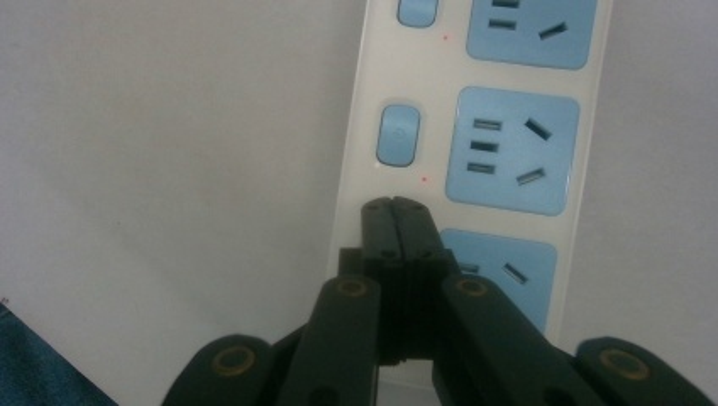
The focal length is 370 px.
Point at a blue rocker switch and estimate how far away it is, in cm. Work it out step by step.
Location: (398, 134)
Opposite edges: (394, 164), (402, 106)
Apparent size = sqrt((402 - 394)**2 + (164 - 106)**2) = 59 px
Physical size ~ 1.8 cm
Depth = focal length * physical size / apparent size = 370 * 1.8 / 59 = 11.3 cm
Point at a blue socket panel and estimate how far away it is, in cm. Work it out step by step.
Location: (512, 151)
Opposite edges: (452, 140), (572, 158)
Apparent size = sqrt((572 - 452)**2 + (158 - 140)**2) = 121 px
Physical size ~ 3.4 cm
Depth = focal length * physical size / apparent size = 370 * 3.4 / 121 = 10.4 cm
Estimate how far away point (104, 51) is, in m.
0.15
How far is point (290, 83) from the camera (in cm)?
14.1
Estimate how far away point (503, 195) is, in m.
0.11
